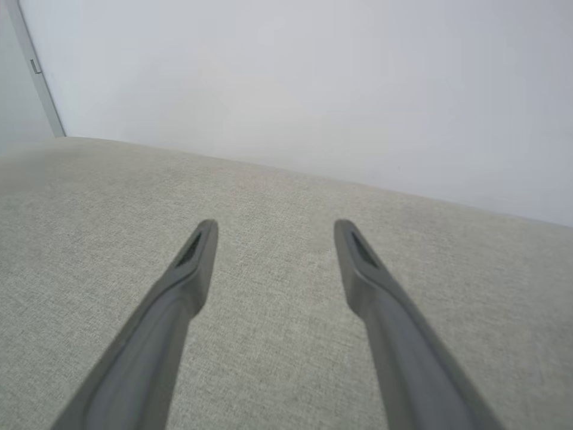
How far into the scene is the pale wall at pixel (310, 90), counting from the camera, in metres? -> 0.525 m
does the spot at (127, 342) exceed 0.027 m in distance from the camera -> yes
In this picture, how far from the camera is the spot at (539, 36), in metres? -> 0.386 m
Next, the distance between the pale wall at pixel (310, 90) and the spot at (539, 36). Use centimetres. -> 33.2 cm
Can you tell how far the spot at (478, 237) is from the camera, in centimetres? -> 29.1 cm
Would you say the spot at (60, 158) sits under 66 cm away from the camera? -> yes
